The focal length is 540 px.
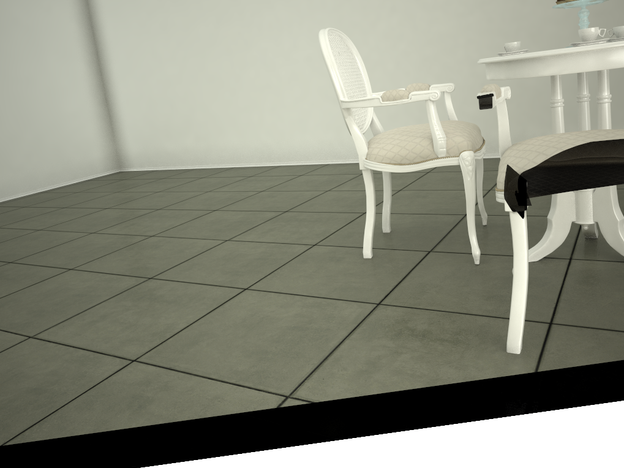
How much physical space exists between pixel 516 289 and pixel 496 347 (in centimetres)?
20

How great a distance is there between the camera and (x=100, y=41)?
6.50 m

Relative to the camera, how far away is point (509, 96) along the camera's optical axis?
1737 mm

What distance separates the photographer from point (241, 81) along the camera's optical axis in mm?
5613

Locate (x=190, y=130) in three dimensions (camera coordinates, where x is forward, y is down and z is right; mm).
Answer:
(6175, -1199, -1404)

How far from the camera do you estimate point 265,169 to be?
554 centimetres

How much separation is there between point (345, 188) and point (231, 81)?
7.63 ft

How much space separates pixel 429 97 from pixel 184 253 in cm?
158

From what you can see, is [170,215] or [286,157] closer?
[170,215]

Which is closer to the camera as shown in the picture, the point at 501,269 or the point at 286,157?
the point at 501,269

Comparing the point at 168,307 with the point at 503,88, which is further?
the point at 168,307

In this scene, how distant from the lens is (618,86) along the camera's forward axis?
3925mm

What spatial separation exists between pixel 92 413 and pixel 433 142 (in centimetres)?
154

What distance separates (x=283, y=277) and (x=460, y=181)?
1.93 m

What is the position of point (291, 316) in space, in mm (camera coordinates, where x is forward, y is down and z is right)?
(2016, 299, -74)

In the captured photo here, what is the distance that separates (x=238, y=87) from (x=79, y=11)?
2425 mm

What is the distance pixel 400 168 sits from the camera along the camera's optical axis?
2275 mm

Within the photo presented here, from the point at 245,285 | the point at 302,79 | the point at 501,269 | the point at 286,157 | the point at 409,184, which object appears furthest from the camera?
the point at 286,157

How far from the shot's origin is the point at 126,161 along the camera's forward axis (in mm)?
6884

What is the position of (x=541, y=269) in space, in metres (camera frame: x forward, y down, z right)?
(2.13, 0.14, 0.90)

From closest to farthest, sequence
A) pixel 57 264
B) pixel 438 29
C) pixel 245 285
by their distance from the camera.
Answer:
pixel 245 285
pixel 57 264
pixel 438 29

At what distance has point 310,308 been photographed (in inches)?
81.2

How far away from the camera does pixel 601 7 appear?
12.5 ft
